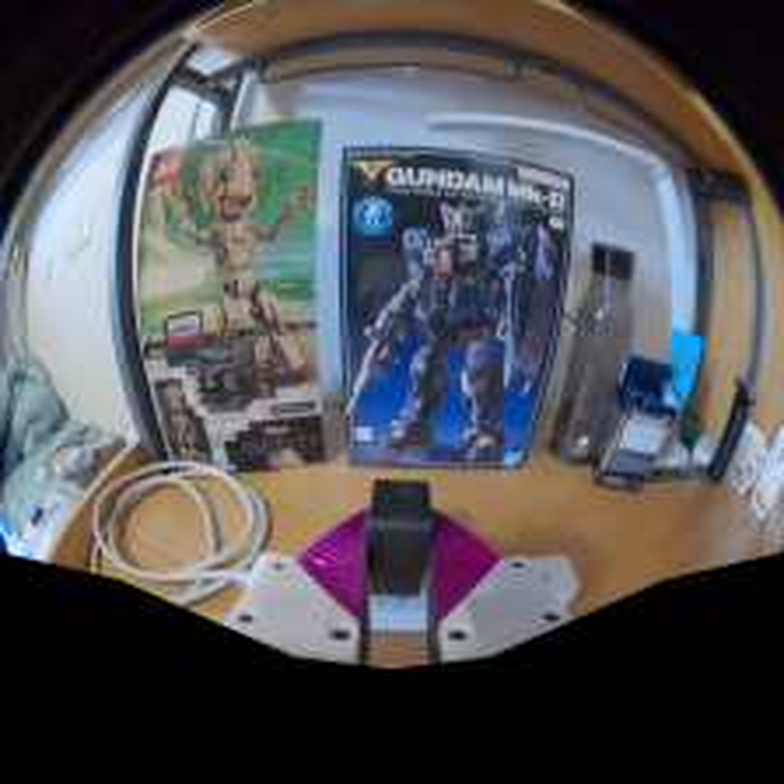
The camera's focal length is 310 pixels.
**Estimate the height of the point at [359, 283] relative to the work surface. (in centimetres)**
Its height is 18.8 centimeters.

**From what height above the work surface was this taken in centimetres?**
It's 20.9 centimeters up.

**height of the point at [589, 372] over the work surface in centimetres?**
It's 11.6 centimeters up.

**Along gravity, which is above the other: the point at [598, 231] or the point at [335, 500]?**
The point at [598, 231] is higher.

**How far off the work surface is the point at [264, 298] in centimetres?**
It's 17.7 centimeters up.

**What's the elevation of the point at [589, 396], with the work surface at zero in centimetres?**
It's 9.0 centimeters up.

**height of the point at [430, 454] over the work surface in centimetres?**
It's 2.2 centimeters up.

